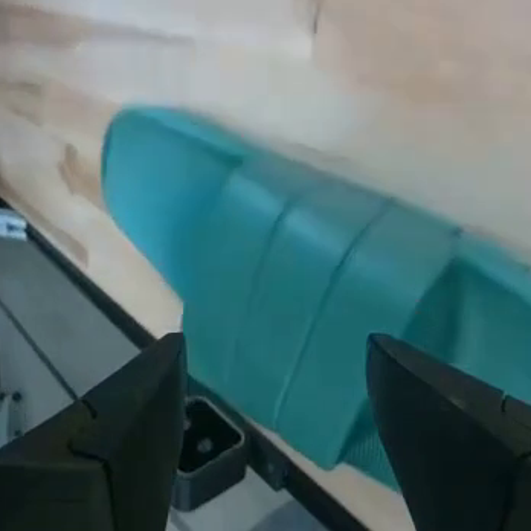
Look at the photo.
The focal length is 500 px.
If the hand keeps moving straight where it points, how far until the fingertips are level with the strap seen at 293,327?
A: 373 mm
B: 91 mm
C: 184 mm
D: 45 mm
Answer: D
